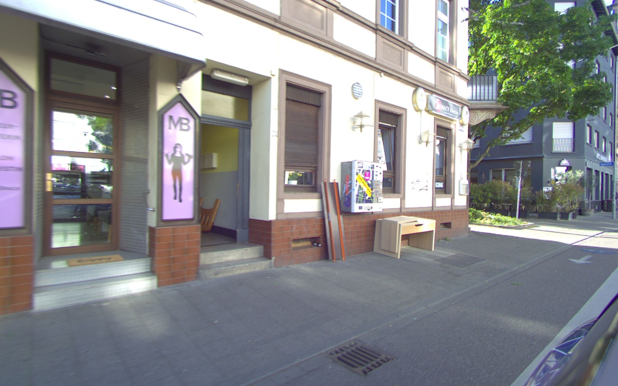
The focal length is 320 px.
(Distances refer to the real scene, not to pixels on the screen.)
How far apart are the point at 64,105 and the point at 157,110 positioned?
1.49 m

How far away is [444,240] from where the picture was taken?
9.08m

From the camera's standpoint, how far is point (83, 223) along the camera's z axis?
725cm

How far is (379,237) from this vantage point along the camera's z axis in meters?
7.31

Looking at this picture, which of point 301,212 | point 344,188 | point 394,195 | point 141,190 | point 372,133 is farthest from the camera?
point 394,195

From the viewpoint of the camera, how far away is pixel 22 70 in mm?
3493

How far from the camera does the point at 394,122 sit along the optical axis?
8229 millimetres

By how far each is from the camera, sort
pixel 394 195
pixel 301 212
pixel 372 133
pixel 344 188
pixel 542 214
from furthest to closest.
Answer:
pixel 542 214, pixel 394 195, pixel 372 133, pixel 344 188, pixel 301 212

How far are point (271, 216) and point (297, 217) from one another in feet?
1.66

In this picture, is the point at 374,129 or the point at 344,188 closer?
the point at 344,188

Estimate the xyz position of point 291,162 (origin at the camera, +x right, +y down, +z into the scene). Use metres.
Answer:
(-0.34, -0.56, 6.10)

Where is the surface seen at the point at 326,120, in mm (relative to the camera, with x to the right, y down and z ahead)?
(359, -1417, 6503)

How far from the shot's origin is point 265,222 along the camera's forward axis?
5.70 m

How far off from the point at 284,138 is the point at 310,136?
644 millimetres

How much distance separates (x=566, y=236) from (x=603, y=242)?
1167 millimetres

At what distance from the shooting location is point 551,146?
2295cm

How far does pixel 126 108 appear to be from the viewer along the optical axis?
16.3 ft

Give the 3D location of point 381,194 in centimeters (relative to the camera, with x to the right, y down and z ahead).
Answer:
(167, 4, 748)

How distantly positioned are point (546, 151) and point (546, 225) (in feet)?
36.1

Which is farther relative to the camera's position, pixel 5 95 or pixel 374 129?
pixel 374 129

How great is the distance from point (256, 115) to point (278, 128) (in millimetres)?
611

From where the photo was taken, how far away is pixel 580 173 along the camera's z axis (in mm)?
20098

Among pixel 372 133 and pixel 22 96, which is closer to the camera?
pixel 22 96
